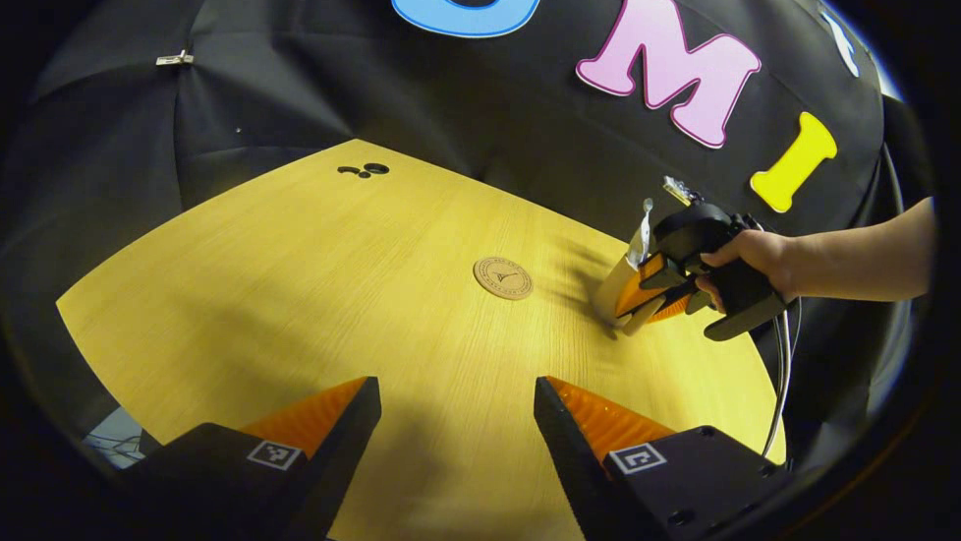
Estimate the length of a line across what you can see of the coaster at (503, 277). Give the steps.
True size ≈ 8.9 cm
Edges: (474, 263), (530, 292)
Apparent size = sqrt((530 - 474)^2 + (292 - 263)^2) = 63 px
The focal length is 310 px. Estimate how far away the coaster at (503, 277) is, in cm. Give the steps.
Depth = focal length * true size / apparent size = 310 * 8.9 / 63 = 43.8 cm
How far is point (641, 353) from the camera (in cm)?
37.1
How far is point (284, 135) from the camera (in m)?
0.609
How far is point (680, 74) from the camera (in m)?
0.413
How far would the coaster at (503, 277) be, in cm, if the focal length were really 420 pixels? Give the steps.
Depth = focal length * true size / apparent size = 420 * 8.9 / 63 = 59.3 cm
